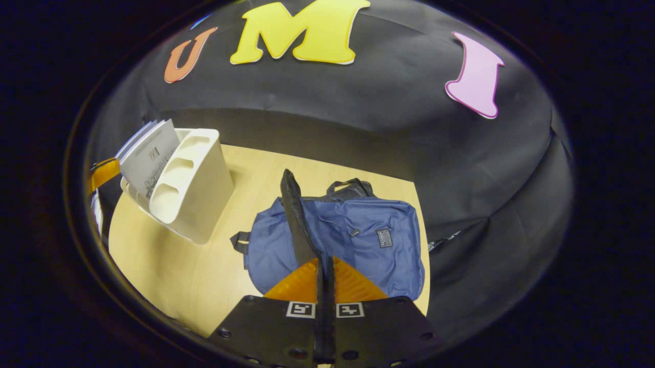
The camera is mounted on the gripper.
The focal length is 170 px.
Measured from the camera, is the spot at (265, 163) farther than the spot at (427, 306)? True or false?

true

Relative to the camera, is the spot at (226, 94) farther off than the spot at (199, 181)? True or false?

true

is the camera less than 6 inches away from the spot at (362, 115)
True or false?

false

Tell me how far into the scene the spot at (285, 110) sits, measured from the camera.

around 15.9 inches

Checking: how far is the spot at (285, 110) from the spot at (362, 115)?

around 8.4 inches

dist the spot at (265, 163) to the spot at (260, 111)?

around 7.9 inches

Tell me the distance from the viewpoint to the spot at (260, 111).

around 16.4 inches

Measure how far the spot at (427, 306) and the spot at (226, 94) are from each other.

around 36.2 inches

